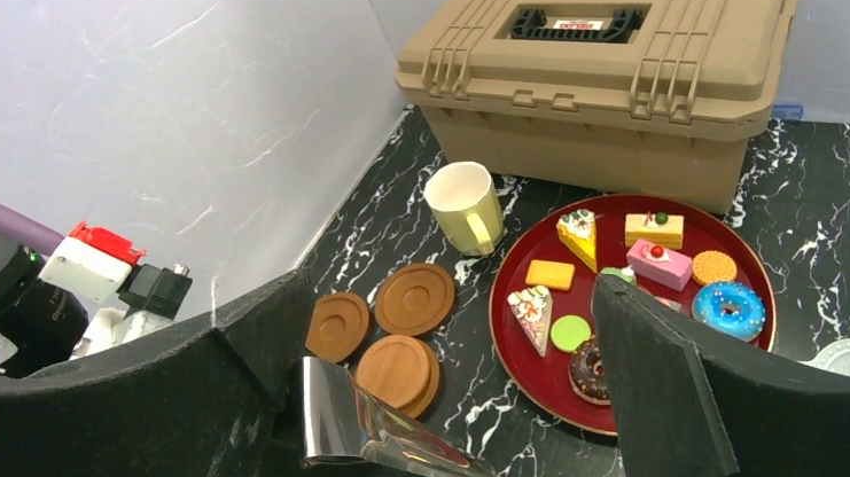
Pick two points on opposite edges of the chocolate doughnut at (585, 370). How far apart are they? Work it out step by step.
True span: about 5.7 cm
Opposite edges: (580, 346), (593, 403)
Span in pixels = sqrt((593 - 580)^2 + (403 - 346)^2) = 58 px
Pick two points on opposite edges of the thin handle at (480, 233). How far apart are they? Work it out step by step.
True span: about 5.1 cm
Opposite edges: (471, 214), (490, 253)
Span in pixels = sqrt((490 - 471)^2 + (253 - 214)^2) = 43 px
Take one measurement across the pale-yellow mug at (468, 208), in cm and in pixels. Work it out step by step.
True span: about 7.8 cm
Opposite edges: (440, 225), (496, 193)
Span in pixels = sqrt((496 - 440)^2 + (225 - 193)^2) = 64 px
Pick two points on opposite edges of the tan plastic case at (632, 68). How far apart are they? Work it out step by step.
True span: about 41.5 cm
Opposite edges: (421, 30), (773, 94)
Span in pixels = sqrt((773 - 421)^2 + (94 - 30)^2) = 358 px
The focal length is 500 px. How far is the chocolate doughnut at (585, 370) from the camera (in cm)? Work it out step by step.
Depth = focal length * true span / span in pixels = 500 * 5.7 / 58 = 49.1 cm
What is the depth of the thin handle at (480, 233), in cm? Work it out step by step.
Depth = focal length * true span / span in pixels = 500 * 5.1 / 43 = 59.3 cm
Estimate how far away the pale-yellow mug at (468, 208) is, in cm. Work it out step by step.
Depth = focal length * true span / span in pixels = 500 * 7.8 / 64 = 60.9 cm
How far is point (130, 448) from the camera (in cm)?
6.9
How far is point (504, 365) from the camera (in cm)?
53.3
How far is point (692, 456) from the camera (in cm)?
8.3
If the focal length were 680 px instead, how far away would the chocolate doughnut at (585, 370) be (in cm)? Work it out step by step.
Depth = focal length * true span / span in pixels = 680 * 5.7 / 58 = 66.8 cm
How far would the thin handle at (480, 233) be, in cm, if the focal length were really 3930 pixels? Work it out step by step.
Depth = focal length * true span / span in pixels = 3930 * 5.1 / 43 = 466.1 cm
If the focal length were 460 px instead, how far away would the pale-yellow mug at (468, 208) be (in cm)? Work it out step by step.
Depth = focal length * true span / span in pixels = 460 * 7.8 / 64 = 56.1 cm
